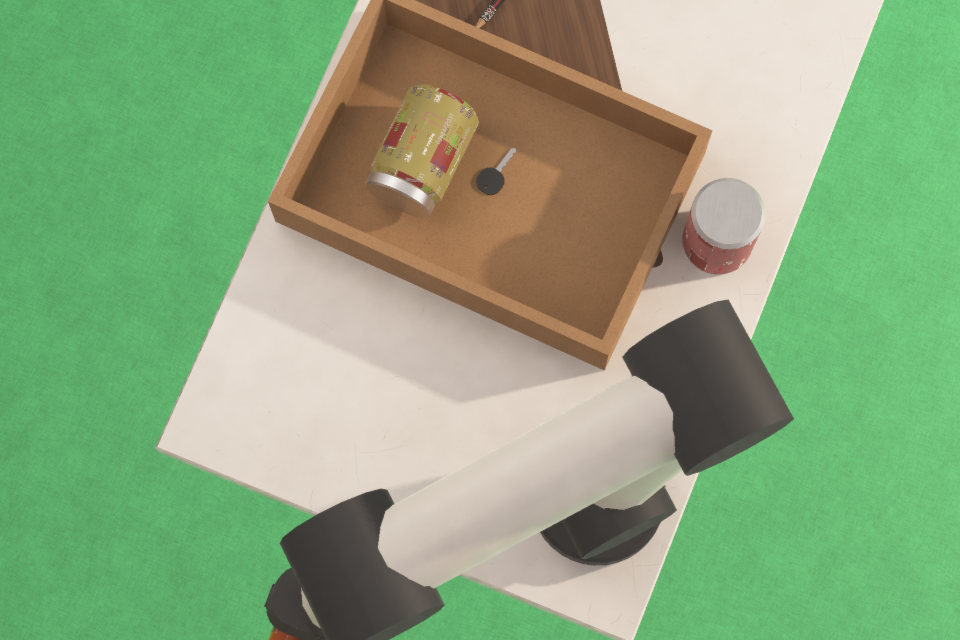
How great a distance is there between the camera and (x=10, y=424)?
2.987m

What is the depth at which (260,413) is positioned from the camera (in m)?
2.131

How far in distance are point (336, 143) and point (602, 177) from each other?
0.284 meters

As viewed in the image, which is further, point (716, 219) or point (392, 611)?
point (716, 219)

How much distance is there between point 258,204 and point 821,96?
110.2 cm

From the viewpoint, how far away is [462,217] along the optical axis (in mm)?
2174

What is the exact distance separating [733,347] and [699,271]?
0.467 metres

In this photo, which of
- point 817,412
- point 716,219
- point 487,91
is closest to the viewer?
point 716,219

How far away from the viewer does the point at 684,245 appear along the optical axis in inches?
84.71

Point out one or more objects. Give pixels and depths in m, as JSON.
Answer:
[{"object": "can", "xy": [723, 225], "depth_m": 2.058}]

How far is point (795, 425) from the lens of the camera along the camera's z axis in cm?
297.8

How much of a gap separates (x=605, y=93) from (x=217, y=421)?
0.523 meters

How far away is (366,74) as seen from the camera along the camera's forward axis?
221.1 cm

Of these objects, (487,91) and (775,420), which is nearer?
(775,420)

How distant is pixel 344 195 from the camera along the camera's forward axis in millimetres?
2180

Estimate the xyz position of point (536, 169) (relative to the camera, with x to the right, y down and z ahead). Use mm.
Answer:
(60, -159, 2185)

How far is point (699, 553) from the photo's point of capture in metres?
2.937

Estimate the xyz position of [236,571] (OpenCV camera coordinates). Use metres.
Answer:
(-0.346, 0.357, 2.936)
